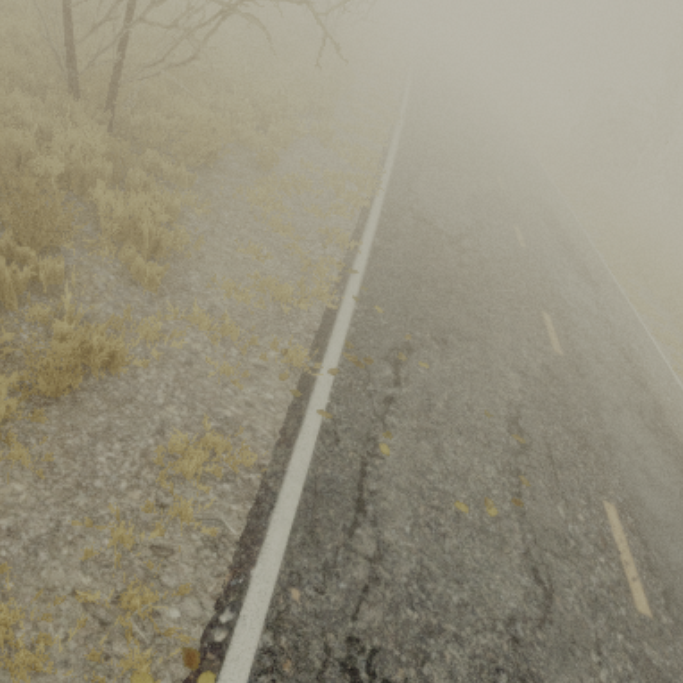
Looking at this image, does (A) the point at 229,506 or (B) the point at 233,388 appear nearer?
(A) the point at 229,506

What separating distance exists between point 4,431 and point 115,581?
141 centimetres

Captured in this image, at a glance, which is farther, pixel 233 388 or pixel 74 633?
pixel 233 388

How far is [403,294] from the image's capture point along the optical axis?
867 centimetres

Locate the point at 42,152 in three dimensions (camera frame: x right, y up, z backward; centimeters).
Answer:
(-355, 218, -706)

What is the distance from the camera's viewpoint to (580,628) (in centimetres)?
470

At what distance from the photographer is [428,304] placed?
8.74 m

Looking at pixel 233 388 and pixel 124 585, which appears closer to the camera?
pixel 124 585

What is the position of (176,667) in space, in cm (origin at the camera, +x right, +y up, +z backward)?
(-99, -196, -322)

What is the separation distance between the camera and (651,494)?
7.23 meters

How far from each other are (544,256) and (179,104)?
8.84 metres

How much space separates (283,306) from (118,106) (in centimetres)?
453

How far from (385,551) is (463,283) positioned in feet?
21.3

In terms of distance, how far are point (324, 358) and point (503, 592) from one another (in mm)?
3046

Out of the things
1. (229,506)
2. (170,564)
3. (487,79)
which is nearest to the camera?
(170,564)

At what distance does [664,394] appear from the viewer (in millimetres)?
10713

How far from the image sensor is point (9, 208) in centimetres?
548

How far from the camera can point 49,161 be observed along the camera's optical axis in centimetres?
676

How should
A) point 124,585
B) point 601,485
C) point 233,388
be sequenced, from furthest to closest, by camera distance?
point 601,485 → point 233,388 → point 124,585

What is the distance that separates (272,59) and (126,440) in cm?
1449

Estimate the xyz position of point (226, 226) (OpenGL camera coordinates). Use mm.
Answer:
(-1604, 1547, -8175)

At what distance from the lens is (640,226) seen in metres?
25.9
